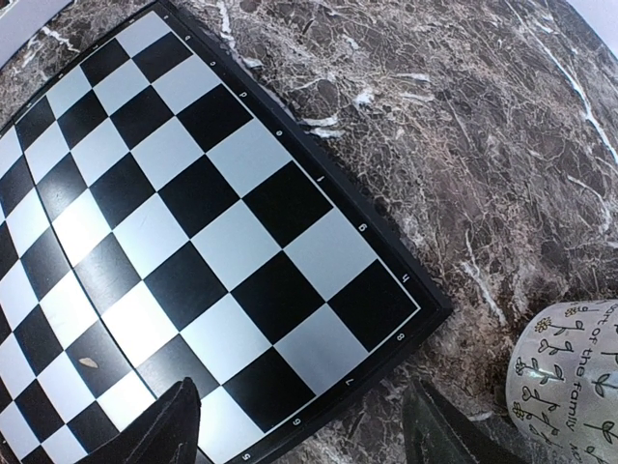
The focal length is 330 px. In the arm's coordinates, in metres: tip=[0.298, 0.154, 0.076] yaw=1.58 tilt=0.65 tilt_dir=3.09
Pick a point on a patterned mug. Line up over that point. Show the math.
Patterned mug: pixel (563, 366)
Where the gripper would land: (297, 368)
Offset right in the picture ≈ 0.121 m
Offset up in the picture ≈ -0.007 m
Picture right, in the arm's axes = (cos(yaw), sin(yaw)) = (cos(1.58), sin(1.58)) = (-0.009, 1.000)
Picture up, in the arm's axes = (-sin(yaw), cos(yaw)) = (-1.000, -0.009)
Move = offset right × picture right + offset up × picture up = 0.121 × (-0.009, 1.000) + (-0.007) × (-1.000, -0.009) = (0.006, 0.121) m
Target = tip + move = (0.298, 0.154) + (0.006, 0.121) = (0.304, 0.275) m
Length of the move = √(0.006² + 0.121²) = 0.121 m
Lined up to begin with (within 0.02 m)? 0.121 ≥ 0.02, so no
